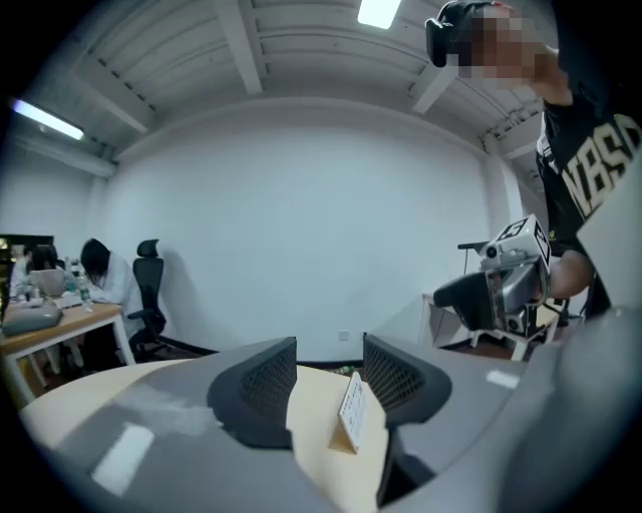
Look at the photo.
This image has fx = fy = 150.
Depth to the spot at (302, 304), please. 123.1 cm
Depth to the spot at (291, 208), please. 117.4 cm
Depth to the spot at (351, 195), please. 120.7 cm
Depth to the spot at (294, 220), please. 118.3 cm
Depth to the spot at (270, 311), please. 121.4 cm
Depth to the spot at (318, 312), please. 124.6 cm
